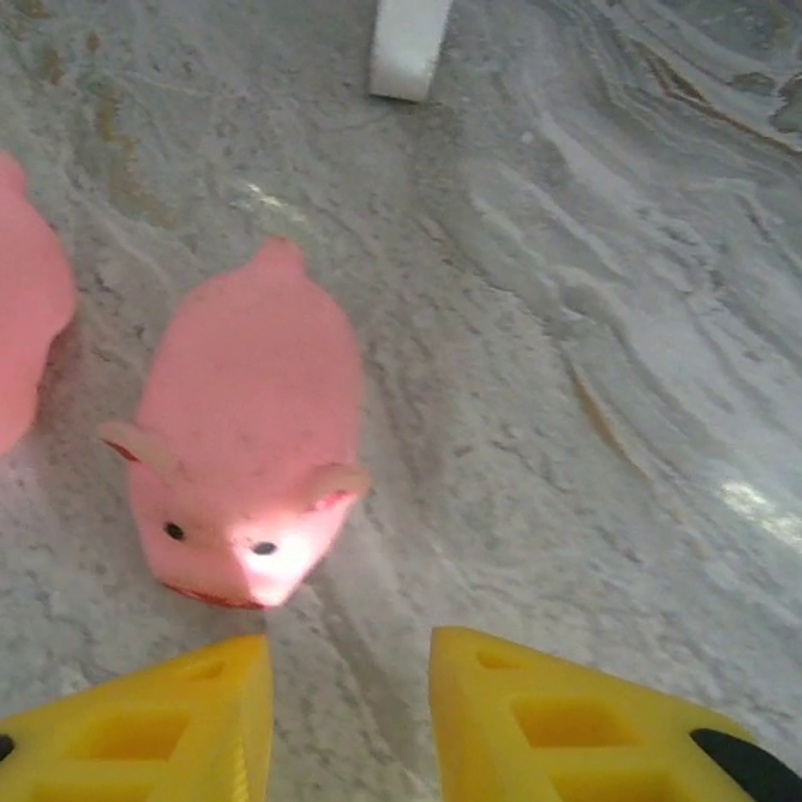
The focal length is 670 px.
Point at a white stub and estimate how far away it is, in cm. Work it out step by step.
Position in the image: (406, 43)
Endpoints: (373, 42), (439, 52)
Apparent span = sqrt((439 - 373)**2 + (52 - 42)**2) = 67 px
Real span ~ 1.2 cm
Distance = focal length * real span / apparent span = 670 * 1.2 / 67 = 12.0 cm
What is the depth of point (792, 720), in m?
0.103
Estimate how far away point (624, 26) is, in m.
0.147
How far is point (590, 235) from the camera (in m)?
0.128
